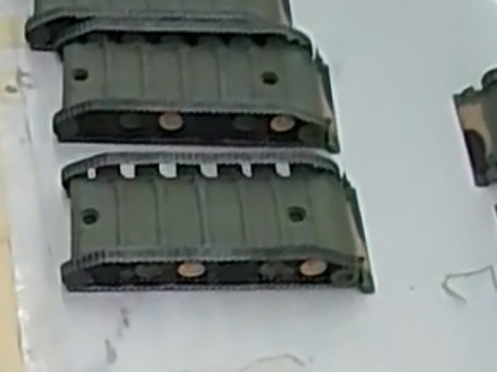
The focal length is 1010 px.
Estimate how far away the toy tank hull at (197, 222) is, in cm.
32.4
